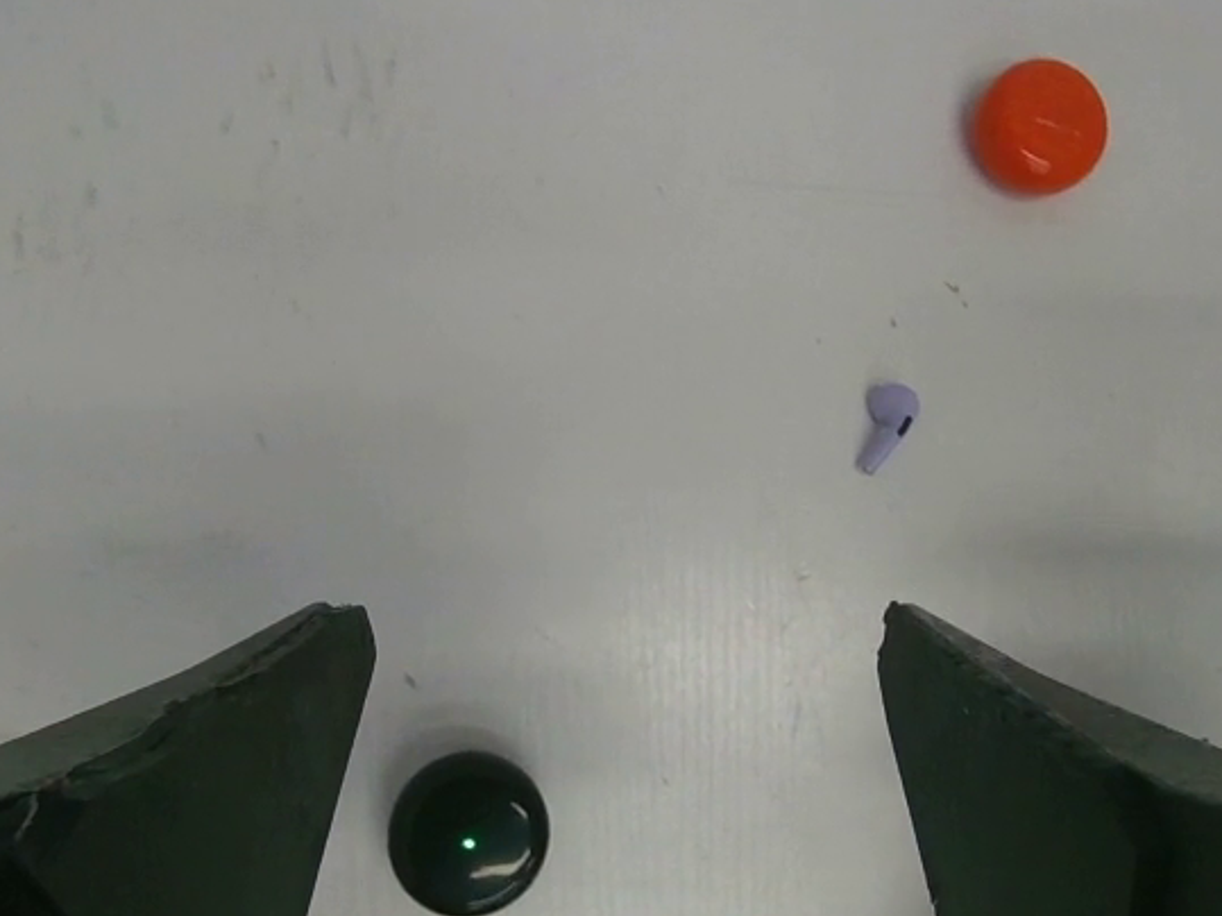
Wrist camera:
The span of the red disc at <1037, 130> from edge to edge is 4.8 centimeters.
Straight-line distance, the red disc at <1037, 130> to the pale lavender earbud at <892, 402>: 11.2 centimeters.
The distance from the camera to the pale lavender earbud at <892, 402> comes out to 30.9 centimeters.
